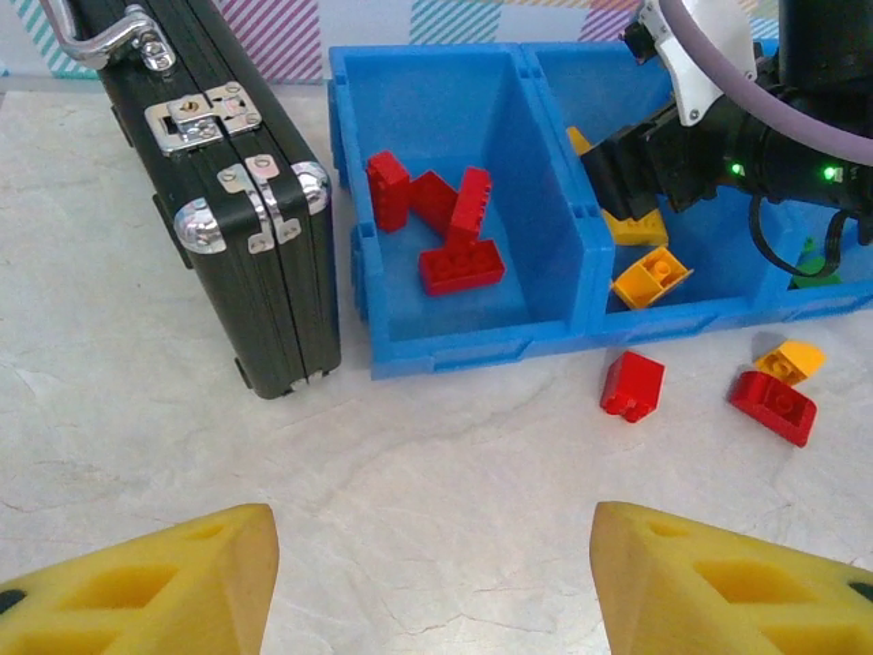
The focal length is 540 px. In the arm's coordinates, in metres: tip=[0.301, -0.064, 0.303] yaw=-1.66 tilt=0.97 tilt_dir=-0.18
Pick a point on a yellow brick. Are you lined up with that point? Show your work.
Yellow brick: at (649, 279)
Where the gripper would land if lowered straight down: (370, 602)
Error right in the picture ≈ 0.207 m
Error up in the picture ≈ 0.228 m
Picture right, in the arm's axes = (cos(yaw), sin(yaw)) = (cos(-1.66), sin(-1.66)) = (-0.089, -0.996)
Picture up, in the arm's axes = (-sin(yaw), cos(yaw)) = (0.996, -0.089)
Move = error right * picture right + error up * picture up = 0.207 * (-0.089, -0.996) + 0.228 * (0.996, -0.089) = (0.209, -0.226) m
New position = tip + move = (0.301, -0.064) + (0.209, -0.226) = (0.510, -0.290) m
Length of the move = sqrt(0.209^2 + (-0.226)^2) = 0.308 m
Lined up (within 0.02 m)? 0.308 >= 0.02, so no
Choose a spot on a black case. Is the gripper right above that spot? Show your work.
Black case: at (240, 183)
Where the gripper would land if lowered straight down: (370, 602)
Error right in the picture ≈ -0.066 m
Error up in the picture ≈ 0.138 m
Picture right, in the arm's axes = (cos(yaw), sin(yaw)) = (cos(-1.66), sin(-1.66)) = (-0.089, -0.996)
Picture up, in the arm's axes = (-sin(yaw), cos(yaw)) = (0.996, -0.089)
Move = error right * picture right + error up * picture up = -0.066 * (-0.089, -0.996) + 0.138 * (0.996, -0.089) = (0.143, 0.053) m
New position = tip + move = (0.301, -0.064) + (0.143, 0.053) = (0.444, -0.011) m
Length of the move = sqrt(0.143^2 + 0.053^2) = 0.153 m
Lined up (within 0.02 m)? 0.153 >= 0.02, so no
